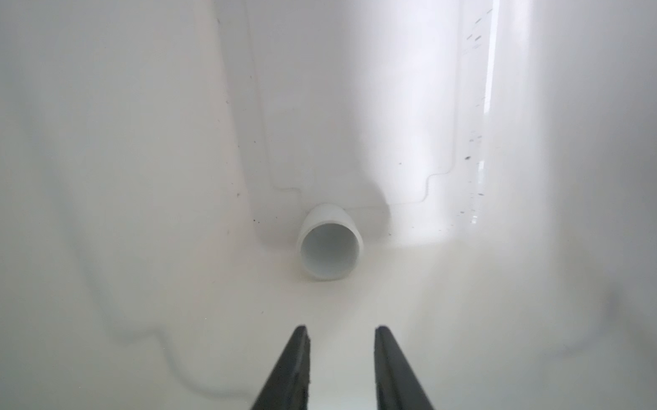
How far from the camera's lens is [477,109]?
0.196 m

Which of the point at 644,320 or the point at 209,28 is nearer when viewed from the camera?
the point at 644,320

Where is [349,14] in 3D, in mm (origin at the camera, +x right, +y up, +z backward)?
(14, 116, -173)

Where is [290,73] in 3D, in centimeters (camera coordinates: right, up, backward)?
(-2.5, 8.4, -18.6)

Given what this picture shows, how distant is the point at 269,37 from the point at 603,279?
0.724 ft

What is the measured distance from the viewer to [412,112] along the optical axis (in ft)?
0.642

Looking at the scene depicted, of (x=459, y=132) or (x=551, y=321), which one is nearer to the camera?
(x=551, y=321)

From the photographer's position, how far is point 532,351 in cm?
13.9

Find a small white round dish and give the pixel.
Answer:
(330,250)

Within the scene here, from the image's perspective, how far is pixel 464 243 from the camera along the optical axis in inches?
8.96

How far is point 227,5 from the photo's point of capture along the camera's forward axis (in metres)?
0.171

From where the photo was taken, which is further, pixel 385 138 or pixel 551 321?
pixel 385 138

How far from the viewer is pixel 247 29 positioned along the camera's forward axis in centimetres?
17.6

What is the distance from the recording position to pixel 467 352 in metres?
0.143

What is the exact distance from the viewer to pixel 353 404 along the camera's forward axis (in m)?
0.130

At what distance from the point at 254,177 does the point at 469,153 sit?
164 mm

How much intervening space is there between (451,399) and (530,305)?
0.242 ft

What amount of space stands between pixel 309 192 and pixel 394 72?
0.333 ft
